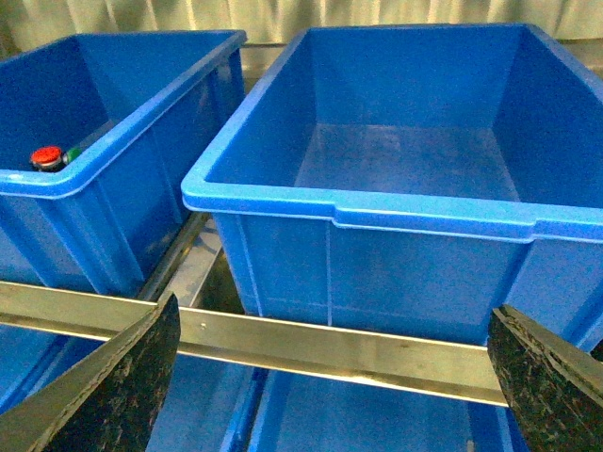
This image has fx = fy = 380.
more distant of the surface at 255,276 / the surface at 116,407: surface at 255,276
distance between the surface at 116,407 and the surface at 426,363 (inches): 11.8
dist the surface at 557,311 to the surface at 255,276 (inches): 9.6
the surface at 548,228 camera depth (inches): 8.8
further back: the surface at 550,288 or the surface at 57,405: surface at 550,288
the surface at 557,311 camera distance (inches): 11.3
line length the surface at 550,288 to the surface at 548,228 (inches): 2.8
